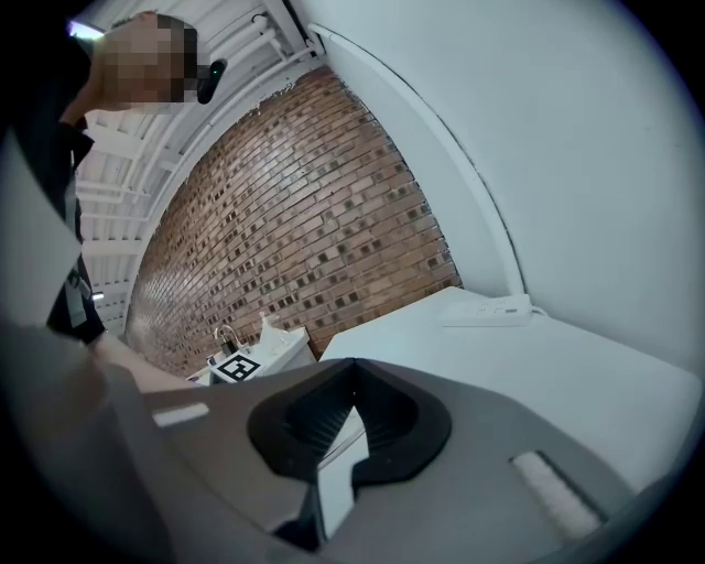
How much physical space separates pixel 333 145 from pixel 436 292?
35.65 inches

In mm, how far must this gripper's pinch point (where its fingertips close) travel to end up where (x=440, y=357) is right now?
291

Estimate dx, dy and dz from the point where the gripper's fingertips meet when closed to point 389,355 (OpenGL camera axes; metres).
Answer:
(0.091, -0.152, -0.301)

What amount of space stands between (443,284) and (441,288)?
18 mm

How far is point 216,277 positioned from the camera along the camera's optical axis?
0.969 meters

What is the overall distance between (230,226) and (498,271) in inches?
53.02

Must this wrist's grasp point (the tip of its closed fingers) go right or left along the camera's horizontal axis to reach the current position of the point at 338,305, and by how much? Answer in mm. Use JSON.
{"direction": "left", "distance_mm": 85}

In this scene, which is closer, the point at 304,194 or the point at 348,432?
the point at 348,432

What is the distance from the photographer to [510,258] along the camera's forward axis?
0.967 feet

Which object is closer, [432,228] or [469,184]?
[469,184]

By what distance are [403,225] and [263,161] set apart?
914mm

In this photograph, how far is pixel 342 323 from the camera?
82.7 centimetres

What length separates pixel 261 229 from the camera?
2.818 ft

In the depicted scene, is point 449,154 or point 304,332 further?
point 304,332

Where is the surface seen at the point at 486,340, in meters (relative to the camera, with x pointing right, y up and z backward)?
(0.256, -0.127, -0.270)

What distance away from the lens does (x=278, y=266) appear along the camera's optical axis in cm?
86.1

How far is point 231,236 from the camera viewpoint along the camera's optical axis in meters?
0.907

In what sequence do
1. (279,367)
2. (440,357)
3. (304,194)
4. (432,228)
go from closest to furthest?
1. (440,357)
2. (279,367)
3. (432,228)
4. (304,194)

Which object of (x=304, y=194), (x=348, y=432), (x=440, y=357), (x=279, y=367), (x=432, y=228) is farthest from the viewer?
(x=304, y=194)

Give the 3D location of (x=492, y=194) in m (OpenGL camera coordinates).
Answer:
(0.301, 0.183, -0.287)

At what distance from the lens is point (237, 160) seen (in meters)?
0.853

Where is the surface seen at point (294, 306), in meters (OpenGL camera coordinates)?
(-0.341, -0.163, -0.869)

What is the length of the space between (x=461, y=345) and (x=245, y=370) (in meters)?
0.398

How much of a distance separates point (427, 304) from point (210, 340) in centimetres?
160.5

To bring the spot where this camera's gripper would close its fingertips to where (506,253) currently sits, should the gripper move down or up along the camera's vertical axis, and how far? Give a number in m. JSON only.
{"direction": "up", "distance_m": 0.105}

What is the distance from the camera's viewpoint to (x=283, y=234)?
835mm

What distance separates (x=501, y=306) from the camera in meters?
0.298
